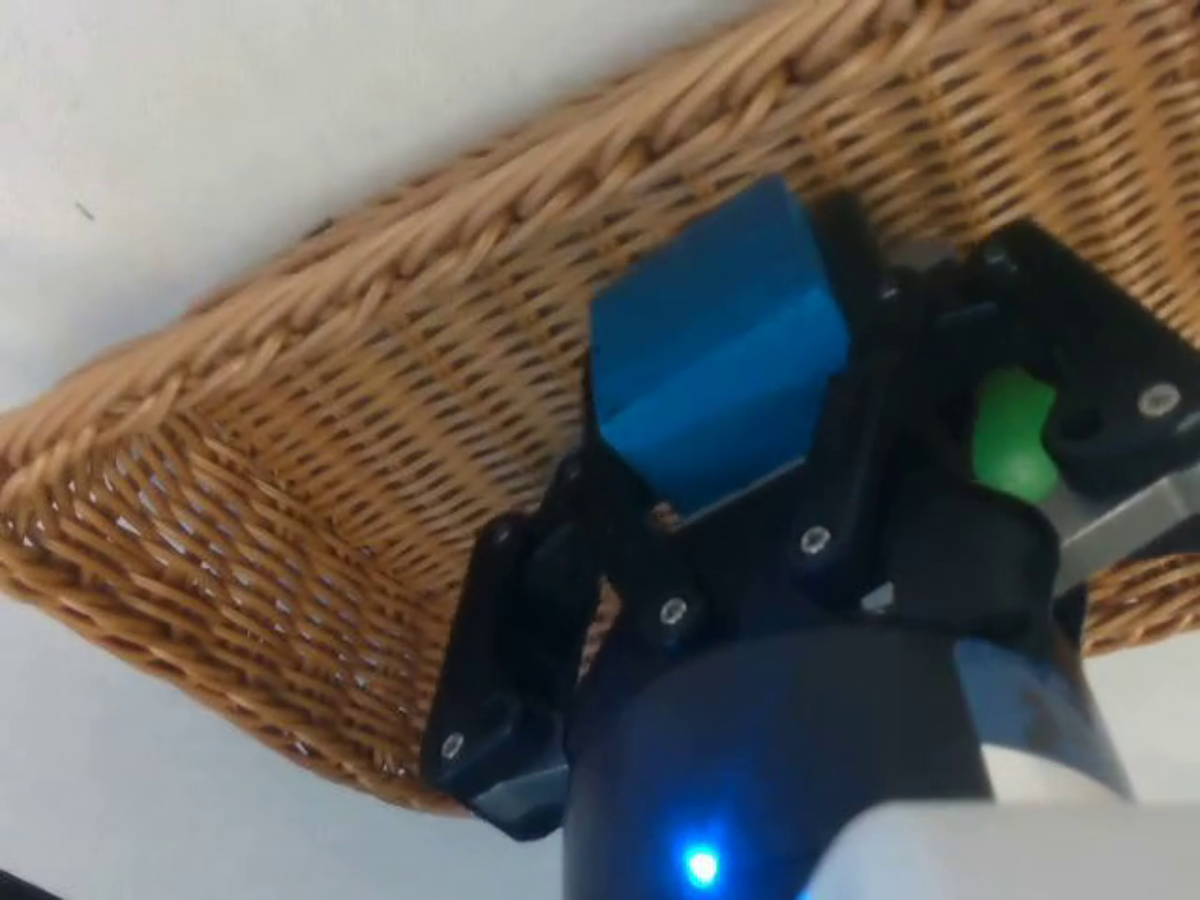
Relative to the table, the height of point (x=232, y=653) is 2 inches.
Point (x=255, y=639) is 2 inches above the table.
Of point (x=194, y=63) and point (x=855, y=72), point (x=855, y=72) is higher.
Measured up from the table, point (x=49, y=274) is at 0 inches.
